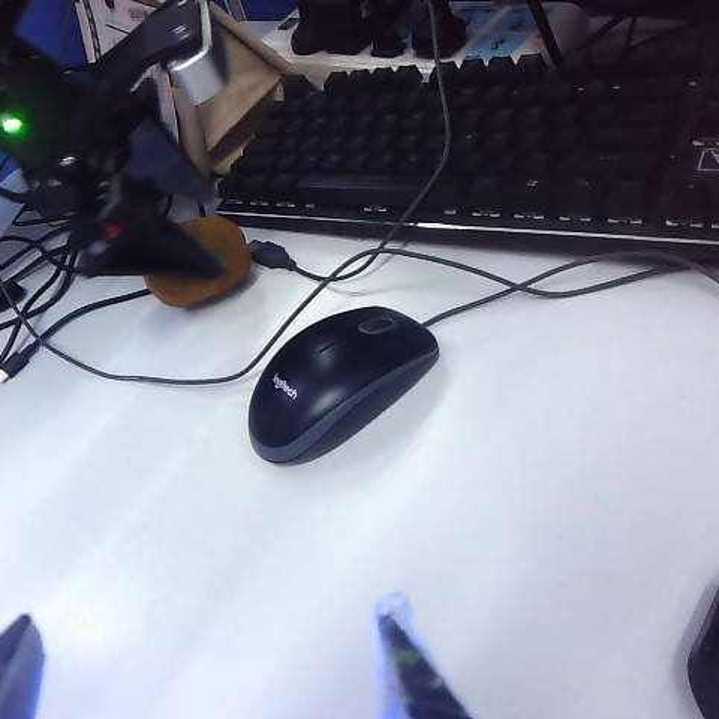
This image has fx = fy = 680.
How far does the kiwi at x=210, y=244 sit from the gripper fingertips?
14.2 in.
